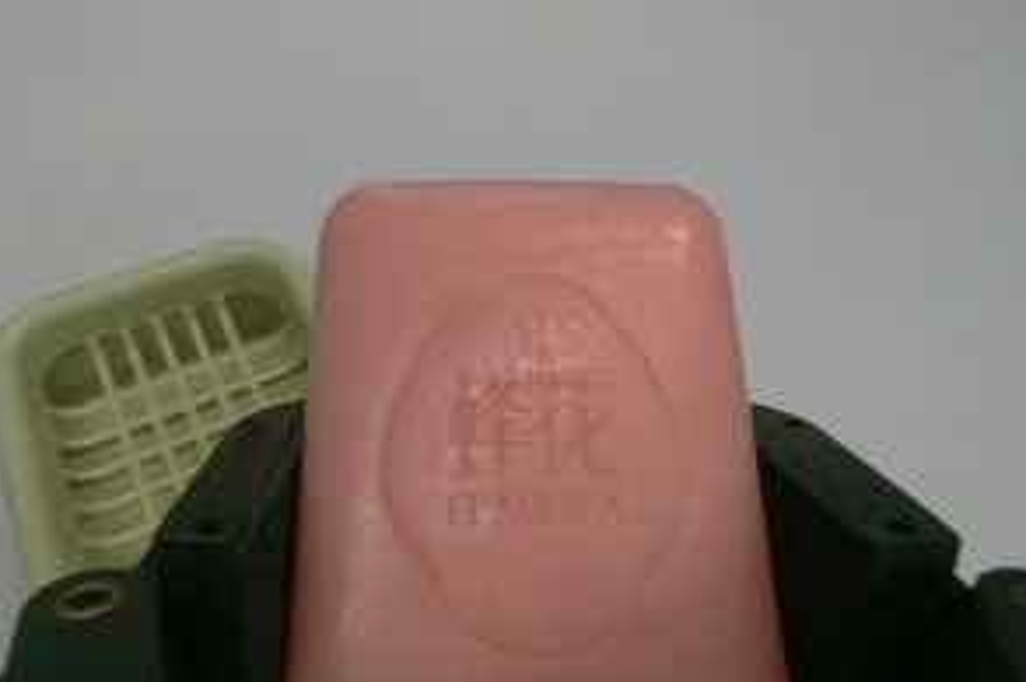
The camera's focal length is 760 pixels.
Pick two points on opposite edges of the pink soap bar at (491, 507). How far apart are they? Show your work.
True size ≈ 4.5 cm
Edge pixels: (302, 507), (758, 507)
Size in pixels = 758 - 302 = 456 px
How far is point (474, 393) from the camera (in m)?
0.075
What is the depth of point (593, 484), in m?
0.072
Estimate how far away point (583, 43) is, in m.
0.310
